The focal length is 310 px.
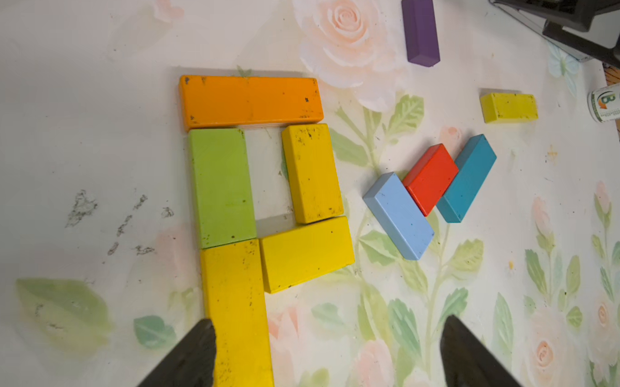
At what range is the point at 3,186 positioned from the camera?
0.146 meters

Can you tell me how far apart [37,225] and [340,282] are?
165 millimetres

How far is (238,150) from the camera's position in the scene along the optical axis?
0.179 meters

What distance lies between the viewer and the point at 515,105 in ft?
1.060

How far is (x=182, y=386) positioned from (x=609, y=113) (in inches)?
24.52

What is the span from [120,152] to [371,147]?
6.53 inches

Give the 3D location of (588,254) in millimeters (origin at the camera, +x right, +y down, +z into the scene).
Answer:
(367, 76, 387)

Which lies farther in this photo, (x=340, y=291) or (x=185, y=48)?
(x=340, y=291)

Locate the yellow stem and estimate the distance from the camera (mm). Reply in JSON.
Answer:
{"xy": [238, 339], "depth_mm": 171}

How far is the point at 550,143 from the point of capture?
37.7 cm

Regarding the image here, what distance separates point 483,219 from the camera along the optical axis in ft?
0.972

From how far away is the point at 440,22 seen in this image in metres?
0.302

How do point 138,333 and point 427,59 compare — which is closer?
point 138,333

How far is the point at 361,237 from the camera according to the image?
22.9 cm

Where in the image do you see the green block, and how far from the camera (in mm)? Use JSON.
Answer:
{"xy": [221, 187], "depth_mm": 173}

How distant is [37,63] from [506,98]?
38.8 centimetres

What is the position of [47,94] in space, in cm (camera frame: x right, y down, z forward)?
(-12.7, -4.6, 15.5)

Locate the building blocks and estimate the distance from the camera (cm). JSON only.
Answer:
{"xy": [251, 102], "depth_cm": 18.6}

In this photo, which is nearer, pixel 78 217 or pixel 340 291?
pixel 78 217

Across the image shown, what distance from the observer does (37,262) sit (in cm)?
14.9
